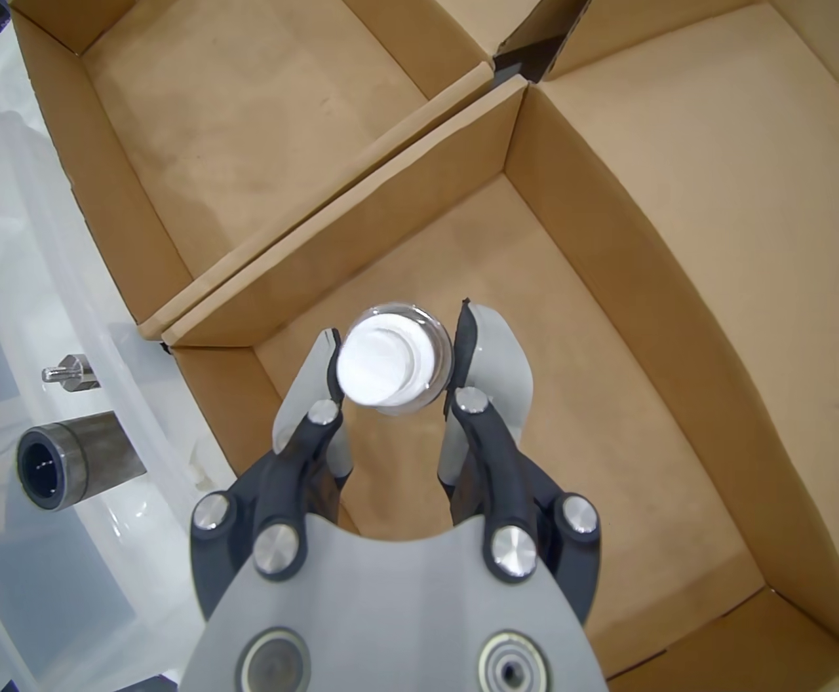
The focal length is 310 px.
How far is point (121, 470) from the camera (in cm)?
19.6
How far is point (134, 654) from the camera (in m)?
0.234
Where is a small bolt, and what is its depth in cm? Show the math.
Pixel: (67, 371)
Opposite edges: (66, 356), (73, 392)
Span in pixels = sqrt((73 - 66)^2 + (392 - 356)^2) = 37 px
Actual span ≈ 2.3 cm
Distance = focal length * actual span / span in pixels = 310 * 2.3 / 37 = 19.3 cm
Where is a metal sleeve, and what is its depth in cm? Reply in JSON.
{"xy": [71, 455], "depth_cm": 16.4}
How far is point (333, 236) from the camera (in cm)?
15.3
